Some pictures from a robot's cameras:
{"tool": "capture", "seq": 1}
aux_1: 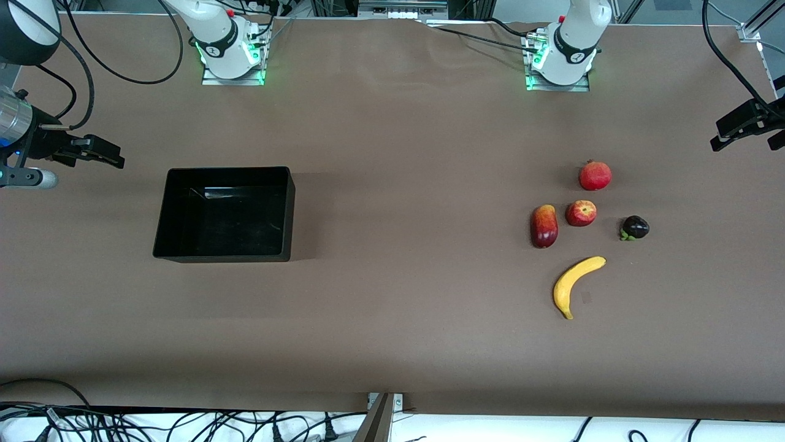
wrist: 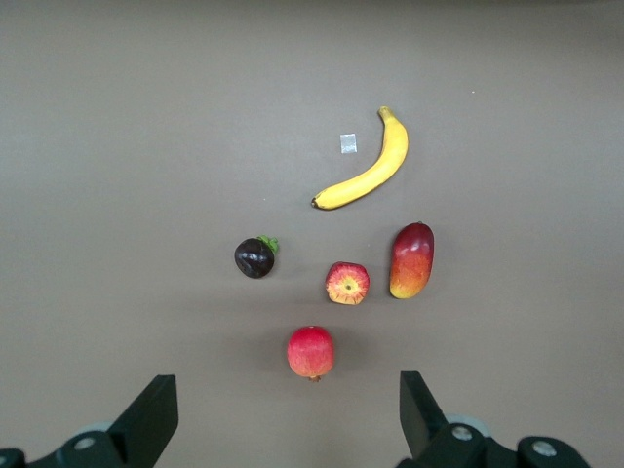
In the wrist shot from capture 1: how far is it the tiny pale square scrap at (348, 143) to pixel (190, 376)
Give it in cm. About 46.9 centimeters
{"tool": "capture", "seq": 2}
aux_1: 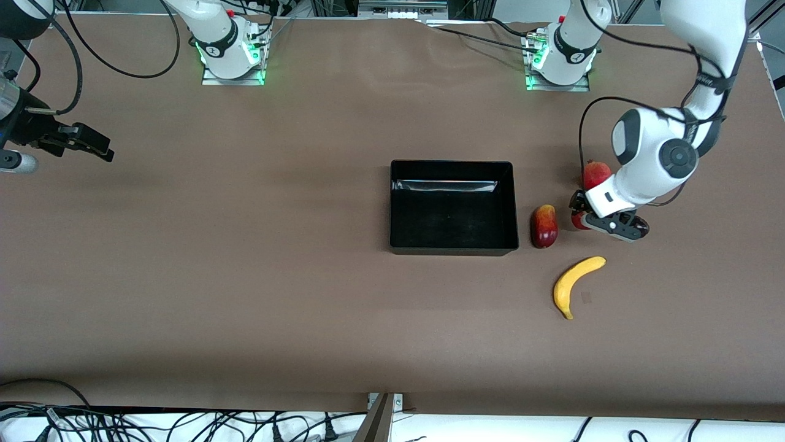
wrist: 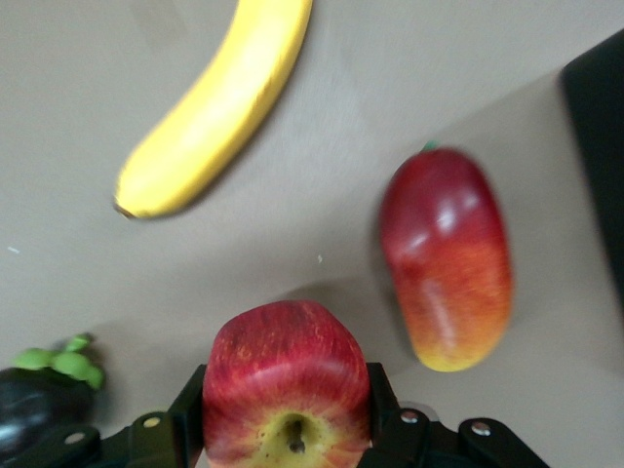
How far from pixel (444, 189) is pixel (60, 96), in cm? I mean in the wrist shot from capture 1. About 62.9 centimeters
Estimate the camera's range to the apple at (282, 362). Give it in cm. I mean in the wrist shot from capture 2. About 13.0 centimeters
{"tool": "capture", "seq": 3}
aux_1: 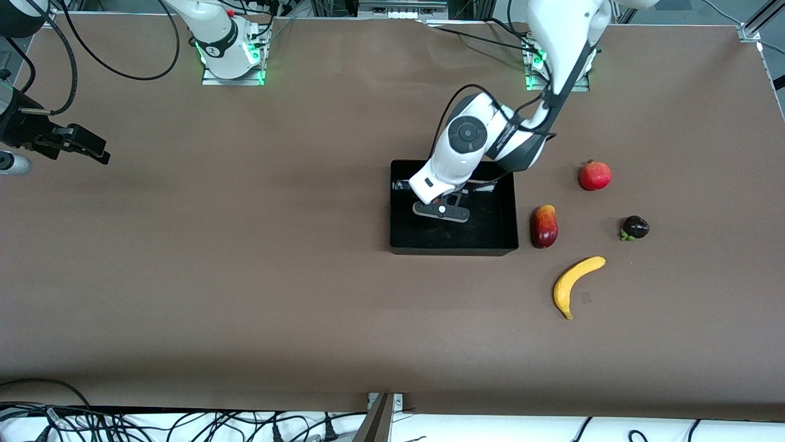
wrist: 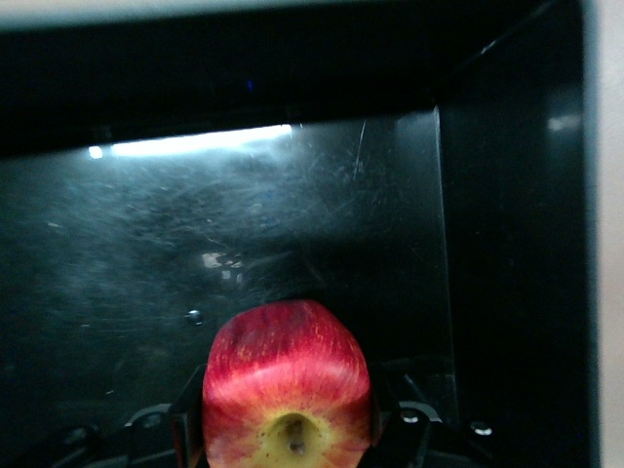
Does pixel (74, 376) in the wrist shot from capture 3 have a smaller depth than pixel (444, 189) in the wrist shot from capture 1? Yes
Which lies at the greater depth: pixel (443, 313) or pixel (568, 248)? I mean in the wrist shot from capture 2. Pixel (568, 248)
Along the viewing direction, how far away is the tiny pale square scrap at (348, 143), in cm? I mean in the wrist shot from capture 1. About 60.3 centimeters
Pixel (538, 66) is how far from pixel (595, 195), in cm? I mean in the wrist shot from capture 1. About 22.7 centimeters
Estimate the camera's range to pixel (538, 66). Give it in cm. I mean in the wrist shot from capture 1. About 59.2 centimeters
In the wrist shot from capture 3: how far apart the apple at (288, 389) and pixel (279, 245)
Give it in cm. About 10.0 centimeters
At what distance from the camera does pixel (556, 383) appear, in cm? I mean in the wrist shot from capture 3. About 15.2 centimeters
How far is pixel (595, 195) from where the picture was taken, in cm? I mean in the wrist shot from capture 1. About 61.1 centimeters
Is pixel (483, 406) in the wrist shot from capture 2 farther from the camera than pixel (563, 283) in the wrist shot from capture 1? No
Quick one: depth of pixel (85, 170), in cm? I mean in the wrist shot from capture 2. About 22.0 centimeters
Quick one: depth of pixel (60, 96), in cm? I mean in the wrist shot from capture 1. About 59.3 centimeters
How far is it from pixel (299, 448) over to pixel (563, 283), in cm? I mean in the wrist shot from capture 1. About 52.8 centimeters
